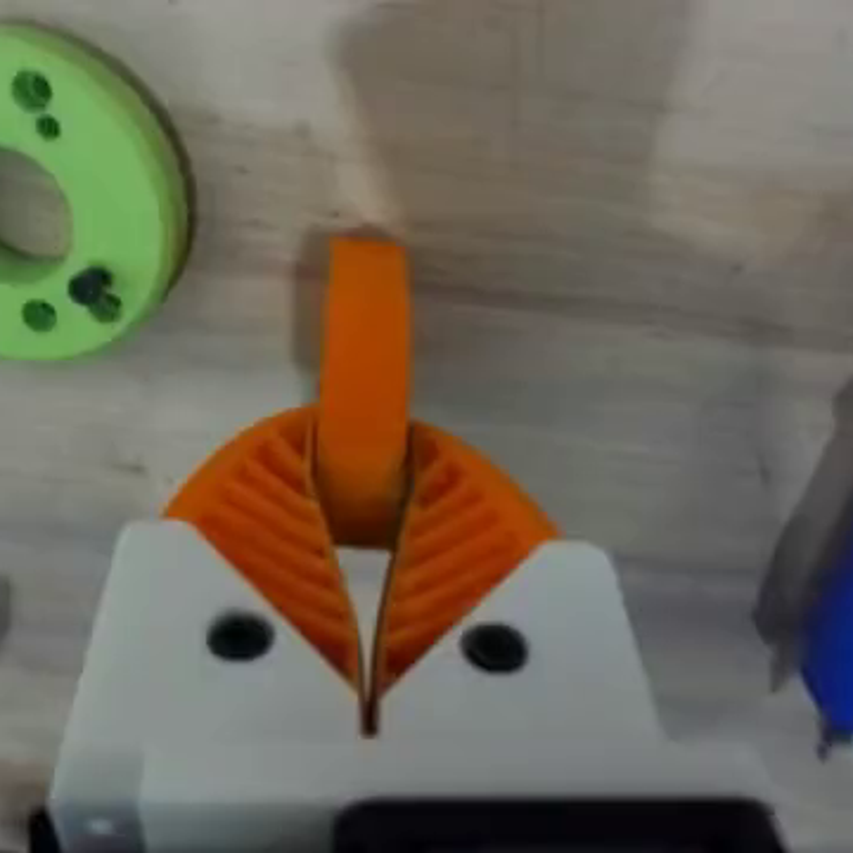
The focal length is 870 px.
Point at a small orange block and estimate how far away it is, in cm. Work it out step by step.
Pixel: (363, 415)
Edges: (322, 388), (412, 393)
Apparent size = sqrt((412 - 322)^2 + (393 - 388)^2) = 90 px
True size ≈ 2.0 cm
Distance from the camera = focal length * true size / apparent size = 870 * 2.0 / 90 = 19.3 cm
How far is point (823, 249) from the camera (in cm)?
23.5
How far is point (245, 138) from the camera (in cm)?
23.0
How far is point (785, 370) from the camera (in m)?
0.254
